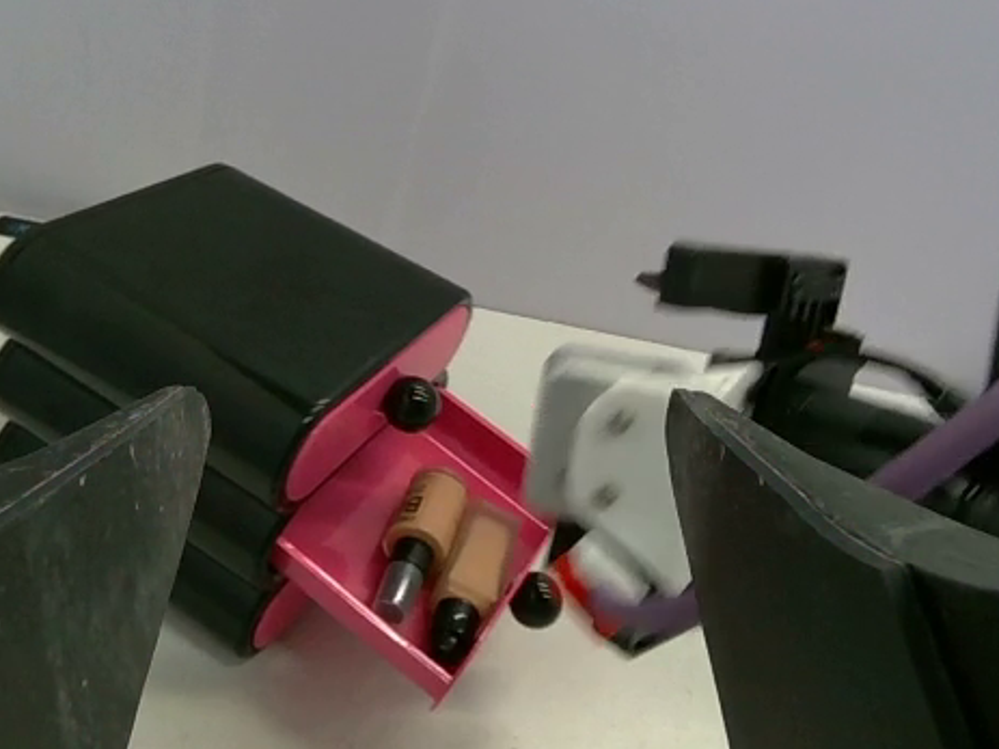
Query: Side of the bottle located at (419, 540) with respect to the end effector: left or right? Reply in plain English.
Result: My answer: left.
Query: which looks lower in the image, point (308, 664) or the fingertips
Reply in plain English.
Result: In the image, point (308, 664) appears lower than the fingertips.
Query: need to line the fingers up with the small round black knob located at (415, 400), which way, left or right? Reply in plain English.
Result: I'm going with left.
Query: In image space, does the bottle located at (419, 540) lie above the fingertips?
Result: No.
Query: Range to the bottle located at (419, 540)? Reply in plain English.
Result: The camera is 0.455 meters from the bottle located at (419, 540).
